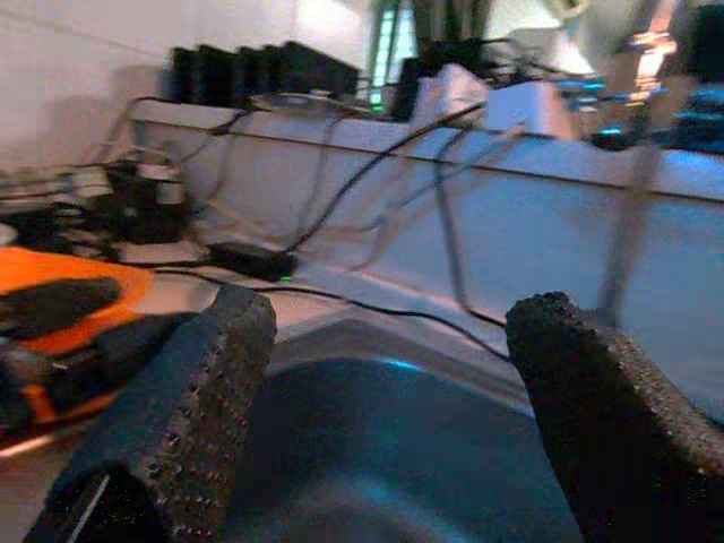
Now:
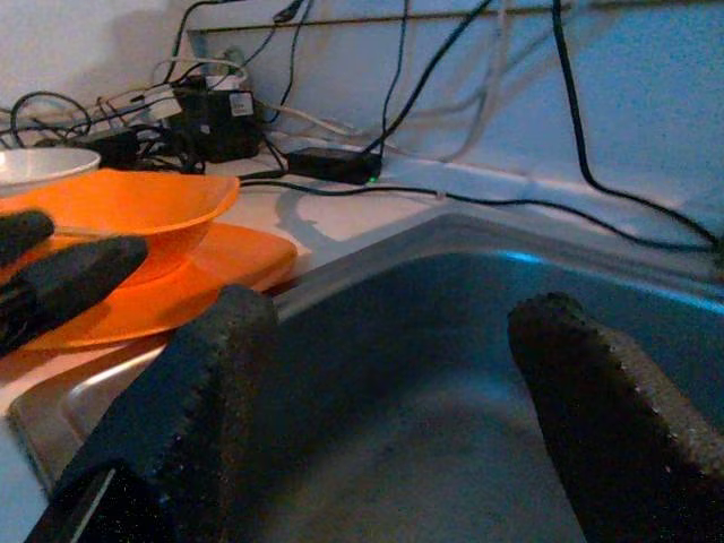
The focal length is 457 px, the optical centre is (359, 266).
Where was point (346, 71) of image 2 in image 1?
[272, 181]
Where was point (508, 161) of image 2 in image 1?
[403, 277]
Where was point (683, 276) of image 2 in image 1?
hidden
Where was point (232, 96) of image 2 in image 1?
[162, 185]
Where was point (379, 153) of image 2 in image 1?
[294, 255]
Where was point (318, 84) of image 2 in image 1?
[245, 187]
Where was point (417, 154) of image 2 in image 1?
[327, 260]
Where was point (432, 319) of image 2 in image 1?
[322, 418]
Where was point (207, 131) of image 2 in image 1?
[132, 214]
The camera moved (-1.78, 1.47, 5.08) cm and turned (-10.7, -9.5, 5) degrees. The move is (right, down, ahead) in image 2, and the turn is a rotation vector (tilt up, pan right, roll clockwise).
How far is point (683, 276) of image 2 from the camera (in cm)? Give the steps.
Same point in image 1: hidden, so can't triangulate
Depth ≈ 35.5 cm
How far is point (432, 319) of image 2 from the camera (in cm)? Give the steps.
Same point in image 1: (322, 418)
Lens distortion: small
Without the rotation = (322, 418) rotated by (10.7, 9.5, -5) degrees = (407, 327)
Disparity in x = 407 − 432 = -25 px
Pixels from centre = 407 − 359 = 48 px
Depth = (focal length × move right − pixels from centre × move ahead) ÷ disparity = (457 × (-1.78) − 48 × 5.08) ÷ (-25) = (-813.46 − 243.84) ÷ (-25) = -1057.3 ÷ (-25) = 42.3 cm
